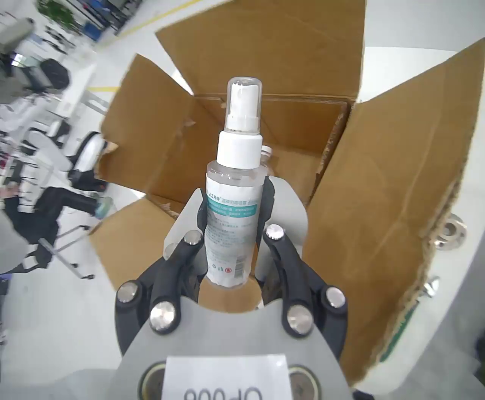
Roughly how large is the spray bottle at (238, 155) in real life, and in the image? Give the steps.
True span ≈ 13.4 cm
Opposite edges: (217, 284), (252, 78)
Apparent span = √((252 − 217)² + (284 − 78)²) = 209 px
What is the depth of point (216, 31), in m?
0.22
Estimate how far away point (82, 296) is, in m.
1.78
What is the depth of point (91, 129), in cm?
281.3
